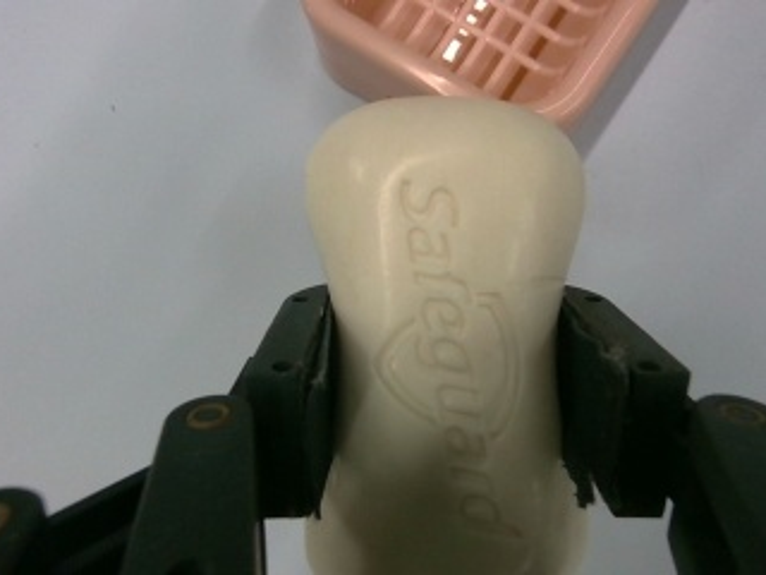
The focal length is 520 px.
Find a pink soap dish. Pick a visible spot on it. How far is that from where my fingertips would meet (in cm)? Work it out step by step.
Where the fingertips would meet: pixel (444, 322), depth ≈ 11.4 cm
Pink soap dish: pixel (527, 53), depth ≈ 12.9 cm
Ahead = object depth - fingertip depth = 12.9 - 11.4 = 1.5 cm
Right of the fingertips ≈ 2.2 cm
Down from the fingertips ≈ -6.6 cm
Straight-line distance = sqrt(ahead^2 + right^2 + down^2) = sqrt(1.5^2 + 2.2^2 + (-6.6)^2) = 7.1 cm
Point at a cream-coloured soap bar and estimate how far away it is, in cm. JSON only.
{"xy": [446, 173], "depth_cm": 8.0}
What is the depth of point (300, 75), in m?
0.167
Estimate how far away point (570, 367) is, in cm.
8.6
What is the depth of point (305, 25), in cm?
16.7
